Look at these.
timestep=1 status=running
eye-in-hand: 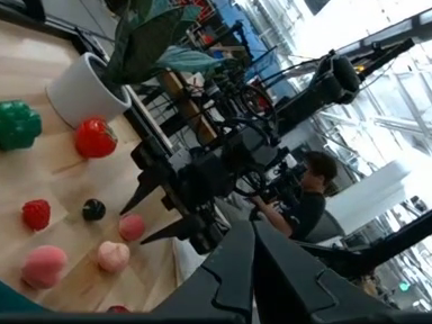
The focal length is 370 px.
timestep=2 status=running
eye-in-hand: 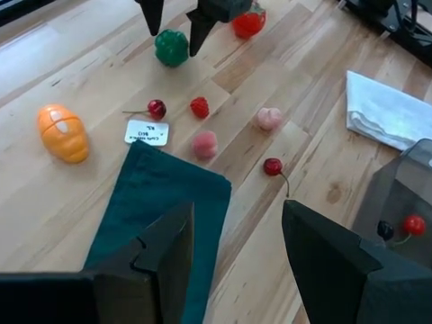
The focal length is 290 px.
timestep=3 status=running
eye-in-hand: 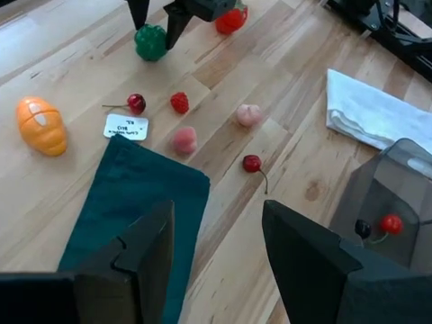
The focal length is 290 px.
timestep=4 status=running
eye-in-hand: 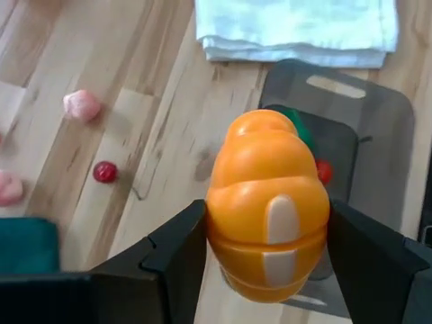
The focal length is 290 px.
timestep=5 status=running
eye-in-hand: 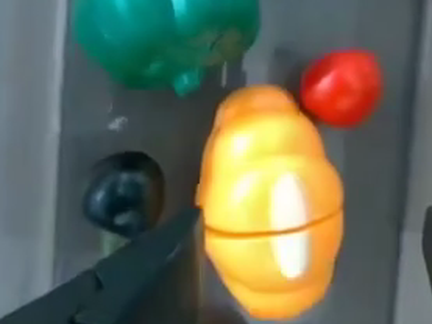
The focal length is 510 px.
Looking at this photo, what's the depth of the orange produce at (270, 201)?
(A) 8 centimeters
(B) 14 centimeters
B
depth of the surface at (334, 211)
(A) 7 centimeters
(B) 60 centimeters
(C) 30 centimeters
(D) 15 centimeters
D
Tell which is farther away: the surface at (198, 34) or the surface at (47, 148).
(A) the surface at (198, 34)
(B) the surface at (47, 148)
B
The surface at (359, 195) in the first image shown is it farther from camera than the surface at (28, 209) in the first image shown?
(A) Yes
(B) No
A
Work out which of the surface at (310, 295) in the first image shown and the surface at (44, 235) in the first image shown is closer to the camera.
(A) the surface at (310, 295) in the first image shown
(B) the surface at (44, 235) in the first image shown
A
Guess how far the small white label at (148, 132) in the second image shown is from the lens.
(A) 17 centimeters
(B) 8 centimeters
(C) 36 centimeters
C
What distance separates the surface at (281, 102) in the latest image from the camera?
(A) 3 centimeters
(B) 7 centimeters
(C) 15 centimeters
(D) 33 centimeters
C
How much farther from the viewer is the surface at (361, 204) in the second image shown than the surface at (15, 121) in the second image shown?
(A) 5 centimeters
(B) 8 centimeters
B
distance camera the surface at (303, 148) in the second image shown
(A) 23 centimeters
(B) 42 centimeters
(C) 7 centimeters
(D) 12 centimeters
B
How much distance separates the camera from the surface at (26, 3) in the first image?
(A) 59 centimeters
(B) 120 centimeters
A
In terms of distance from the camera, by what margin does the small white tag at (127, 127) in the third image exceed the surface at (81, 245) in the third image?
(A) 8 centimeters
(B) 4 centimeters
A
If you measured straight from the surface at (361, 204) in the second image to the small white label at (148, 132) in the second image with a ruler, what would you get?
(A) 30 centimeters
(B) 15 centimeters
A
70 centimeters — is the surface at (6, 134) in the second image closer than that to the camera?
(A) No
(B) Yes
B
